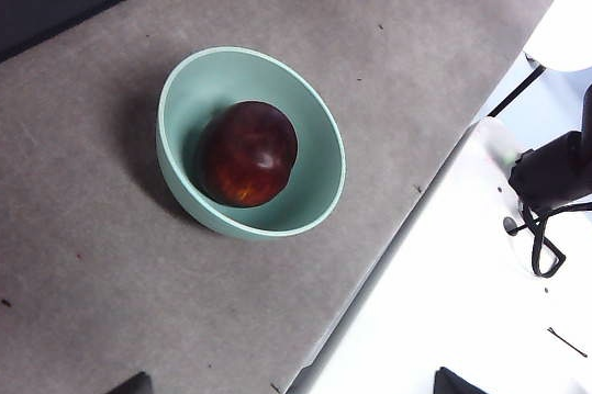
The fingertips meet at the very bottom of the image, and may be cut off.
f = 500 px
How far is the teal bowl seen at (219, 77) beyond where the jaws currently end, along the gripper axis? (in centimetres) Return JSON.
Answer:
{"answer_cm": 23.2}
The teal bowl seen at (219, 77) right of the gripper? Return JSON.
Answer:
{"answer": false}
